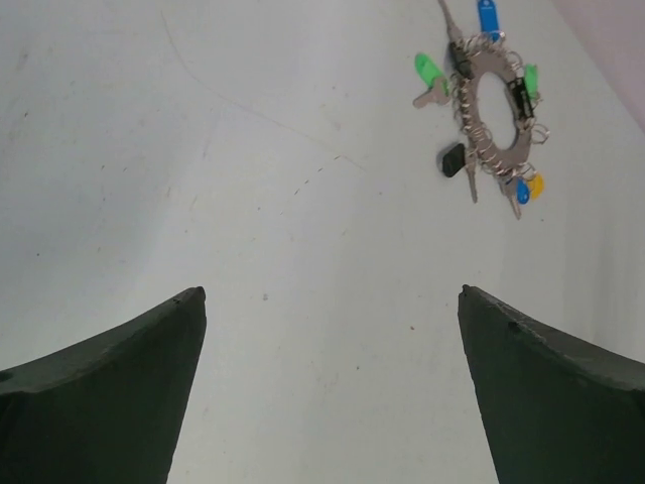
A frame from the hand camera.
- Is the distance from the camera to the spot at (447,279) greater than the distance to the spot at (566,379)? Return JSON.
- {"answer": true}
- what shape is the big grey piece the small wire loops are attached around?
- An oval ring, open in the middle
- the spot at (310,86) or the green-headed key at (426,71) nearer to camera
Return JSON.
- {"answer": "spot at (310,86)"}
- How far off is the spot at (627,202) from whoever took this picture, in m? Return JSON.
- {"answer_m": 0.693}
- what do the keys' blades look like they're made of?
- Metal
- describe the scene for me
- A wrist or gripper camera looks down at a pale, scuffed surface with small specks and a long faint scratch. Near the top right there's a ring with a bunch of keys and colored tags around it. Two dark gripper fingers come in from the bottom corners, and the space between them is empty.
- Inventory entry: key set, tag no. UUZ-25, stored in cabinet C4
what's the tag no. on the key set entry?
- The tag number is UUZ-25.
